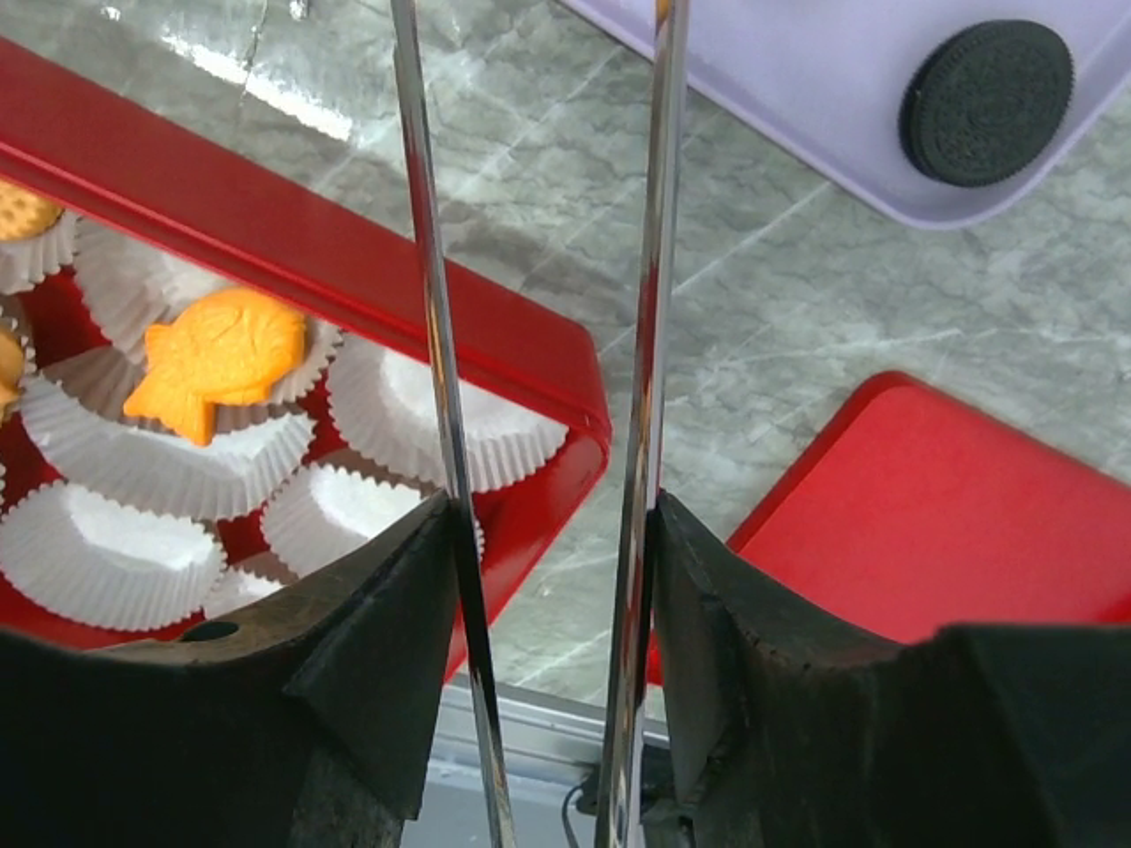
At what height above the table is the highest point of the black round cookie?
Its top is 1.6 cm up.
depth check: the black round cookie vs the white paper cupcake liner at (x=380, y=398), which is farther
The white paper cupcake liner is further.
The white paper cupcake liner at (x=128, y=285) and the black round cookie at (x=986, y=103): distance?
26.3 cm
